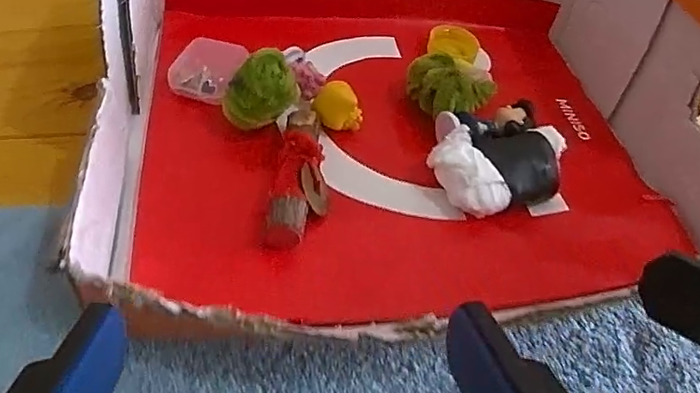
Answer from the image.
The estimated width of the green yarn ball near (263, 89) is 3 cm.
